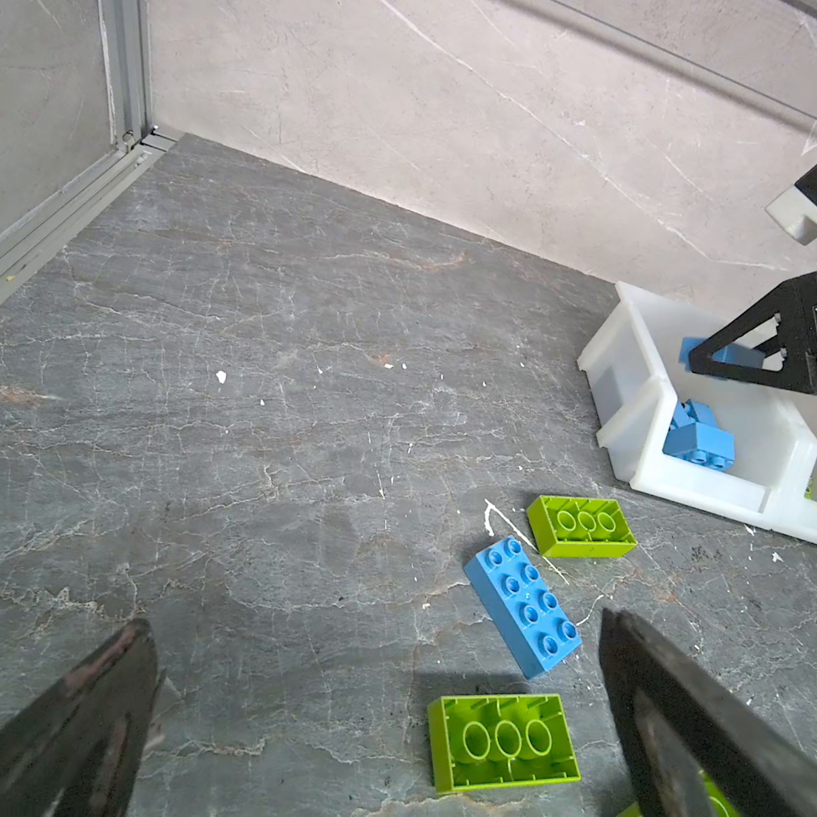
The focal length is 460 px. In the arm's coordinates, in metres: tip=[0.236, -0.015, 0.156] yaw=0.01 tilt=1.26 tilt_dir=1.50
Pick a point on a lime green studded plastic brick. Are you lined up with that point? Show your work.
Lime green studded plastic brick: pixel (502, 741)
Spot straight below the gripper: (287, 770)
Gap right in the image ≈ 0.095 m
Gap up in the image ≈ 0.010 m
Image right, in the arm's axes = (cos(yaw), sin(yaw)) = (cos(0.01), sin(0.01)) = (1.000, 0.010)
Image up, in the arm's axes = (-sin(yaw), cos(yaw)) = (-0.010, 1.000)
Move = gap right × image right + gap up × image up = 0.095 × (1.000, 0.010) + 0.010 × (-0.010, 1.000) = (0.095, 0.011) m
Target = tip + move = (0.236, -0.015) + (0.095, 0.011) = (0.331, -0.004) m
Distance to move = √(0.095² + 0.011²) = 0.096 m
Lined up (within 0.02 m)? 0.096 ≥ 0.02, so no
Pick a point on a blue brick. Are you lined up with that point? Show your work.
Blue brick: pixel (529, 617)
Spot straight below the gripper: (287, 770)
Gap right in the image ≈ 0.122 m
Gap up in the image ≈ 0.064 m
Image right, in the arm's axes = (cos(yaw), sin(yaw)) = (cos(0.01), sin(0.01)) = (1.000, 0.010)
Image up, in the arm's axes = (-sin(yaw), cos(yaw)) = (-0.010, 1.000)
Move = gap right × image right + gap up × image up = 0.122 × (1.000, 0.010) + 0.064 × (-0.010, 1.000) = (0.121, 0.065) m
Target = tip + move = (0.236, -0.015) + (0.121, 0.065) = (0.357, 0.050) m
Distance to move = √(0.121² + 0.065²) = 0.137 m
Lined up (within 0.02 m)? 0.137 ≥ 0.02, so no
